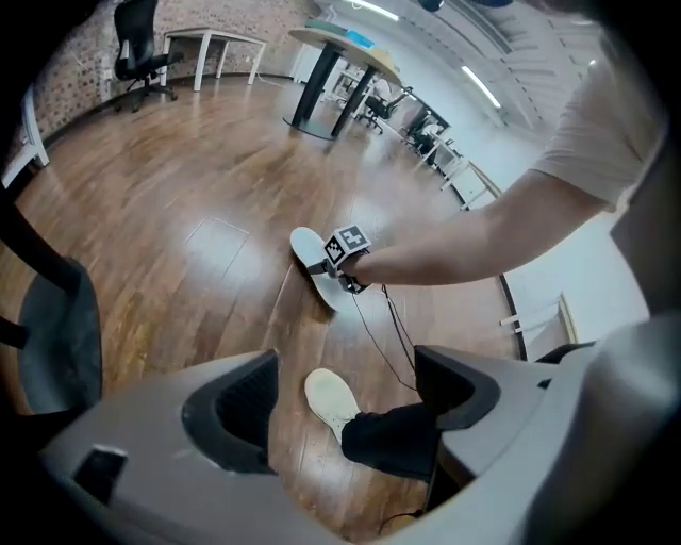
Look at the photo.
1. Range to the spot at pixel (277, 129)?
The camera is 92.1 cm from the spot at pixel (277, 129).
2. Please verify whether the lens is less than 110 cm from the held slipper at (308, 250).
Yes.
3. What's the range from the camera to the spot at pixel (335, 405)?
Depth: 40.4 cm.
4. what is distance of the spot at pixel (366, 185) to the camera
Maybe 111.2 cm.
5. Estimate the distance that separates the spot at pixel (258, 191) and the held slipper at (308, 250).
It comes to 38.7 cm.
